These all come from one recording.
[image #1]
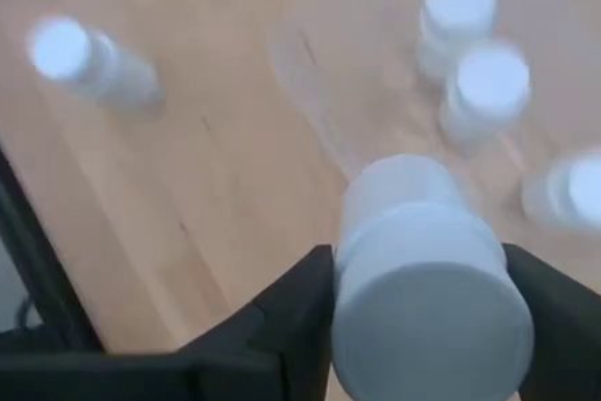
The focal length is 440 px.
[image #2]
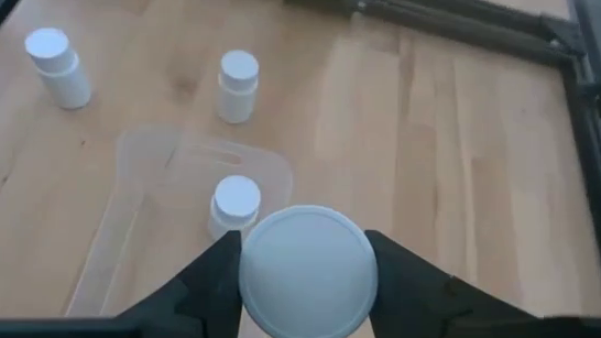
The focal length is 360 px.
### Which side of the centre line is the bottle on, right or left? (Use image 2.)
left

